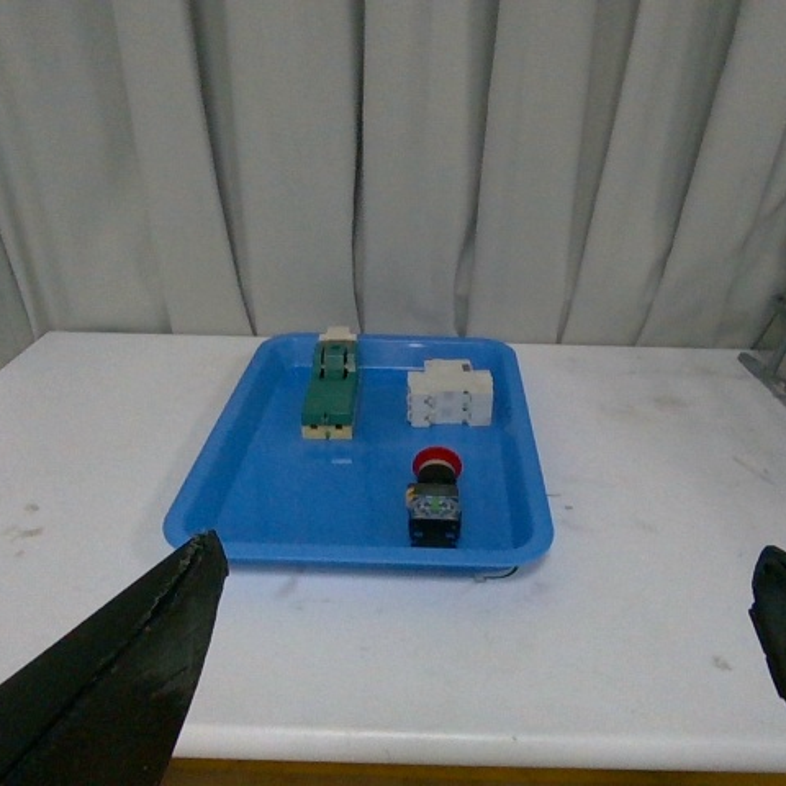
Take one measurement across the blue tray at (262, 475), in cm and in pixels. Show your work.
Physical span: about 25.7 cm
Edges: (207, 443), (539, 459)
Span in the image = sqrt((539 - 207)^2 + (459 - 443)^2) = 332 px
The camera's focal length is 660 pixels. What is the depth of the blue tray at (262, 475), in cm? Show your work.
Distance from the camera = focal length * physical span / span in the image = 660 * 25.7 / 332 = 51.1 cm
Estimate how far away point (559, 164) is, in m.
0.61
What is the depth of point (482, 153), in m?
0.61
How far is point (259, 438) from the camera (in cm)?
57.1
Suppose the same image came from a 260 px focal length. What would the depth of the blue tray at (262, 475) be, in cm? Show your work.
Distance from the camera = focal length * physical span / span in the image = 260 * 25.7 / 332 = 20.1 cm
